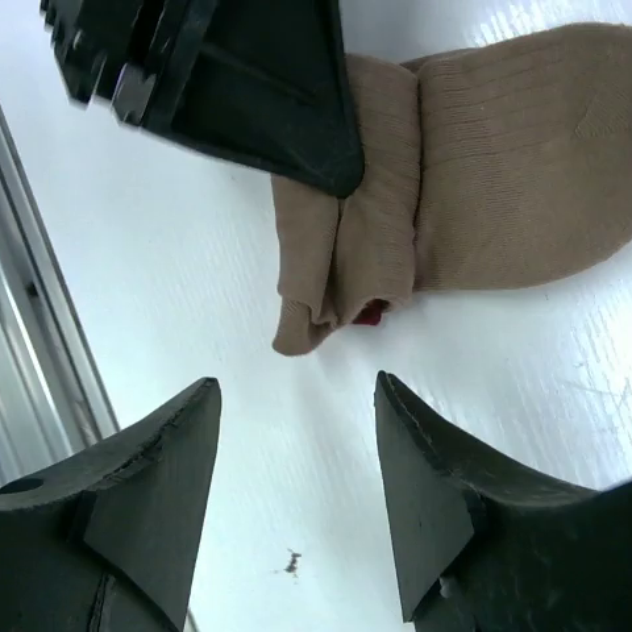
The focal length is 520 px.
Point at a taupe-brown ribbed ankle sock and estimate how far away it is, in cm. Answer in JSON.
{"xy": [547, 138], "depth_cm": 16.6}
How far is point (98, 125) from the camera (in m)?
0.251
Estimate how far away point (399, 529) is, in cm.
10.7
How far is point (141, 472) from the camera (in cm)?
8.2
